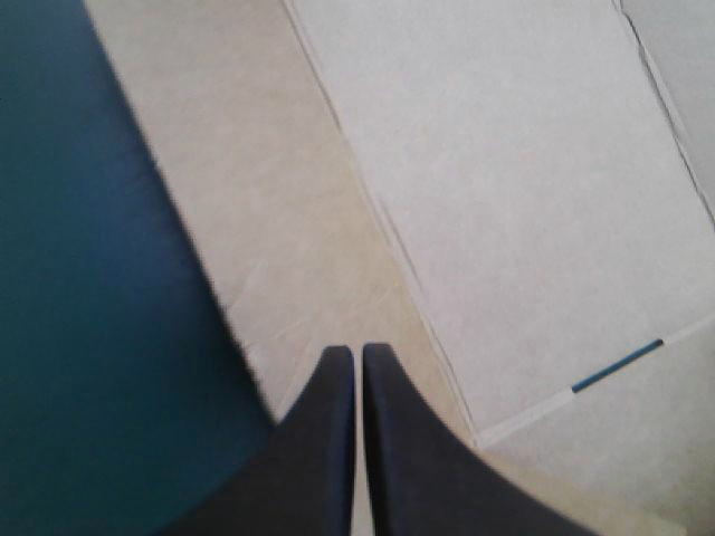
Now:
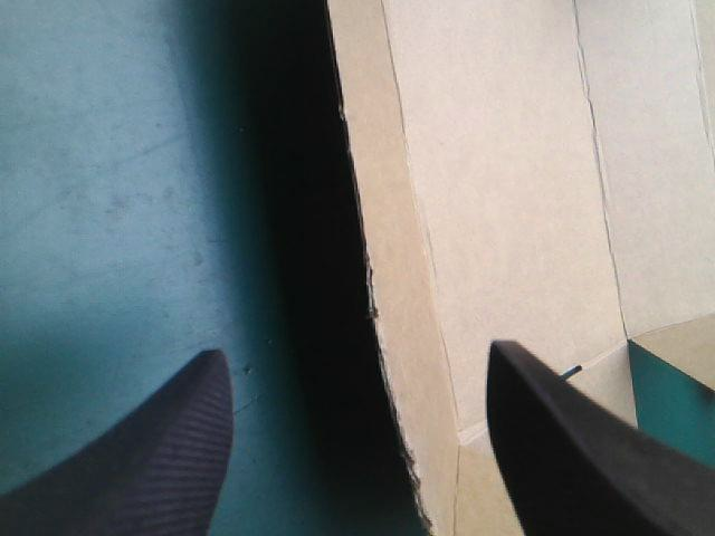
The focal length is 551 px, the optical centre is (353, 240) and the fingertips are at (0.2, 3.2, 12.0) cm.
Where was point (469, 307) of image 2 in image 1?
[469, 299]
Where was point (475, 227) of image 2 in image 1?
[462, 210]
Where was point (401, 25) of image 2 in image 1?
[317, 23]
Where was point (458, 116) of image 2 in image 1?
[415, 96]
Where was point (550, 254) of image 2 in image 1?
[589, 215]
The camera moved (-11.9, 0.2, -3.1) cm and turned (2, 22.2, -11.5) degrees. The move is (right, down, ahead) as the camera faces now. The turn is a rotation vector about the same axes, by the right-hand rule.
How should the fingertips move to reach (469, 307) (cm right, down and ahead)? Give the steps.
In image 1: (469, 299)
Lens distortion: small
Without the rotation = (469, 299) rotated by (-2, -22.2, 11.5) degrees = (238, 319)
Shift in x = 238 - 469 = -231 px
Pixels from centre = 238 - 353 = -115 px
Depth = (focal length * move right - pixels from centre * move ahead) / shift = (551 * (-11.9) - (-115) * (-3.1)) / (-231) = (-6556.9 - 356.5) / (-231) = -6913.4 / (-231) = 29.9 cm
Right of the camera = (x - centre x) * depth / focal length = (469 - 353) * 29.9 / 551 = 6.3 cm
Down from the camera = (y - centre y) * depth / focal length = (307 - 240) * 29.9 / 551 = 3.6 cm
Offset = (right, down, depth) - fingertips = (6.3, 3.6, 29.9) - (0.2, 3.2, 12.0) = (6.1, 0.4, 17.9) cm
Between the fingers? no
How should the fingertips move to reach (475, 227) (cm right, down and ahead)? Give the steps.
In image 1: (462, 210)
Lens distortion: small
Without the rotation = (462, 210) rotated by (-2, -22.2, 11.5) degrees = (249, 230)
Shift in x = 249 - 475 = -226 px
Pixels from centre = 249 - 353 = -104 px
Depth = (focal length * move right - pixels from centre * move ahead) / shift = (551 * (-11.9) - (-104) * (-3.1)) / (-226) = (-6556.9 - 322.4) / (-226) = -6879.3 / (-226) = 30.4 cm
Right of the camera = (x - centre x) * depth / focal length = (475 - 353) * 30.4 / 551 = 6.7 cm
Down from the camera = (y - centre y) * depth / focal length = (227 - 240) * 30.4 / 551 = -0.7 cm
Offset = (right, down, depth) - fingertips = (6.7, -0.7, 30.4) - (0.2, 3.2, 12.0) = (6.5, -3.9, 18.4) cm
Between the fingers? no
